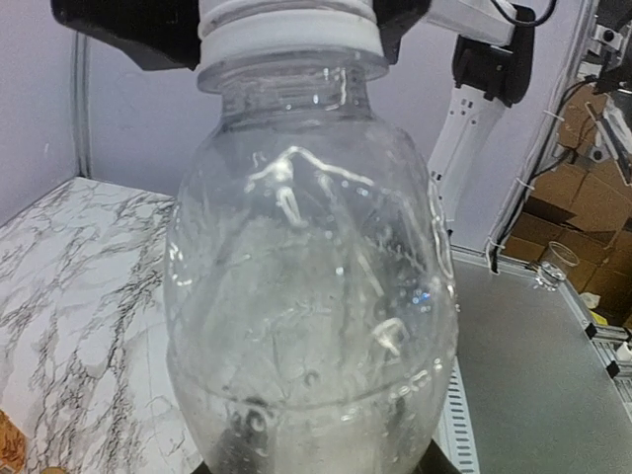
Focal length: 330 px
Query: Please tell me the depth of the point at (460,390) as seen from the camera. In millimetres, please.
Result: around 391 mm
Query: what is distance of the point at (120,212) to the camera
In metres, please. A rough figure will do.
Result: around 0.56 m
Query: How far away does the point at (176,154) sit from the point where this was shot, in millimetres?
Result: around 670 mm
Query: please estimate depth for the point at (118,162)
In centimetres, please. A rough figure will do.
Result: around 69 cm
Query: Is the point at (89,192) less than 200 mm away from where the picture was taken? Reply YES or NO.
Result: NO
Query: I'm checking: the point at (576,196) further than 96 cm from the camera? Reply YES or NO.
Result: YES
